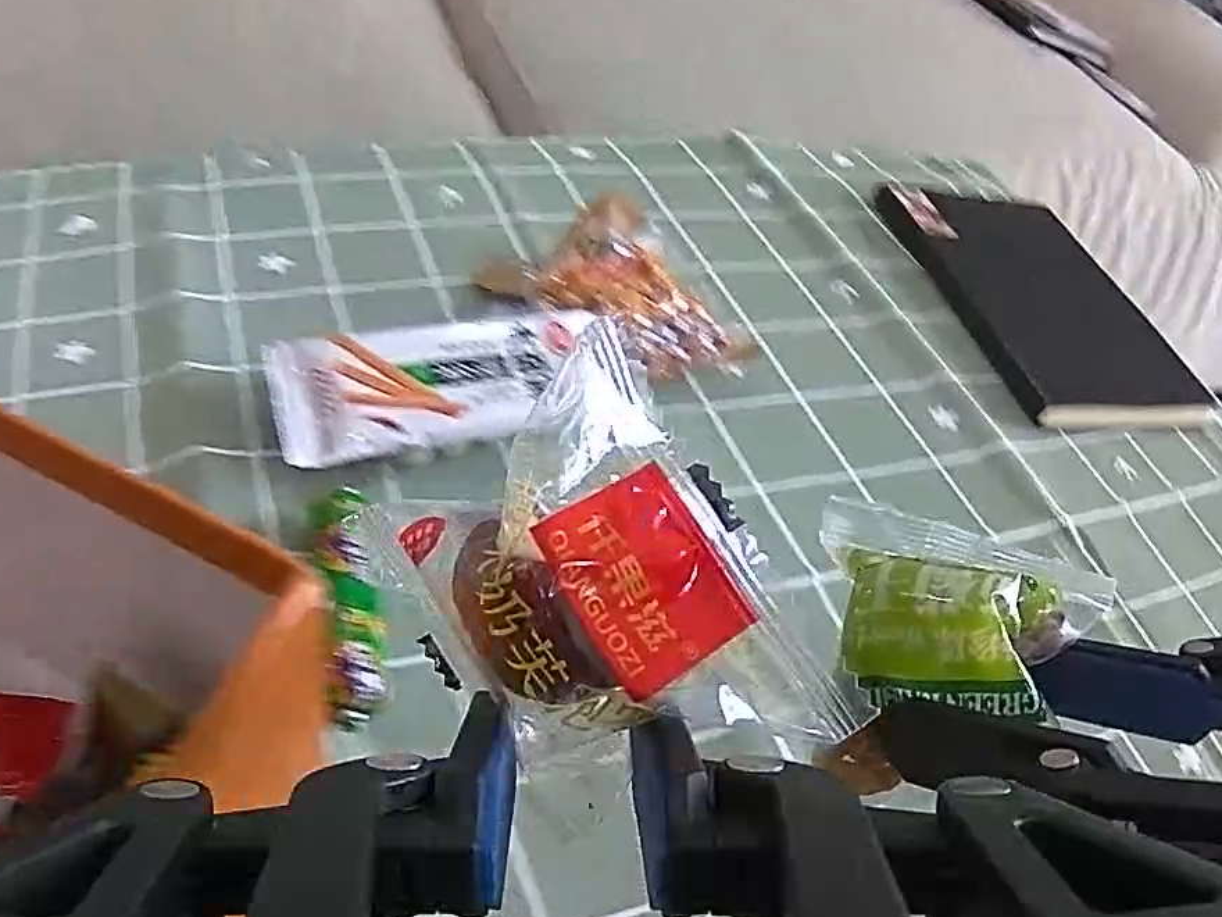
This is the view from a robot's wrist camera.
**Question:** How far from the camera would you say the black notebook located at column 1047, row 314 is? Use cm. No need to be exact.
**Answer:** 54 cm

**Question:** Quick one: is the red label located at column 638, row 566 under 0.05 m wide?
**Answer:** yep

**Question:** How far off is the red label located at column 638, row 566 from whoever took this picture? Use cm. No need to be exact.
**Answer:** 13 cm

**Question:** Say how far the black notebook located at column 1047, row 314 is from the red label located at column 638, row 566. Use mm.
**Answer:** 491 mm

